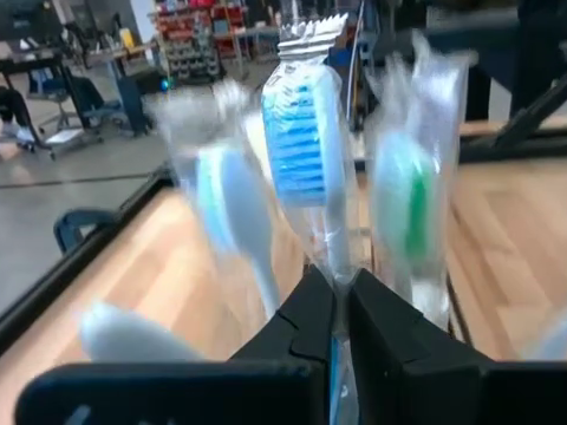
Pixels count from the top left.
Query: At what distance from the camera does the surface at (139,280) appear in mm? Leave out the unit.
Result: 393
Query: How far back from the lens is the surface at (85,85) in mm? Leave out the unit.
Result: 3953
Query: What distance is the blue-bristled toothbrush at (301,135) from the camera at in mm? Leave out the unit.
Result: 101
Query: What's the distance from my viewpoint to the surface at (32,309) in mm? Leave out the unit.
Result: 363
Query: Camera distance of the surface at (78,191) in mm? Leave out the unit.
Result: 2896
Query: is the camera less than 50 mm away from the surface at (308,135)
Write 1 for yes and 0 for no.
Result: 0
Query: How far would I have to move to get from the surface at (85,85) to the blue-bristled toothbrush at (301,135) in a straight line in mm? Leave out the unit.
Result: 4521
